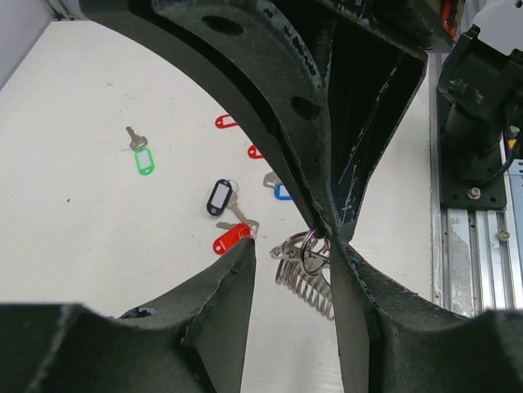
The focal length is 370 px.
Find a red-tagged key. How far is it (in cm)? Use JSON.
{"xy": [220, 245], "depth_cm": 42.5}
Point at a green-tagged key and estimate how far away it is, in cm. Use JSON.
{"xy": [142, 155], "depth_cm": 50.9}
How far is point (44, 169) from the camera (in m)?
0.520
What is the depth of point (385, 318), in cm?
6.8
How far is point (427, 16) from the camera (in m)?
0.097
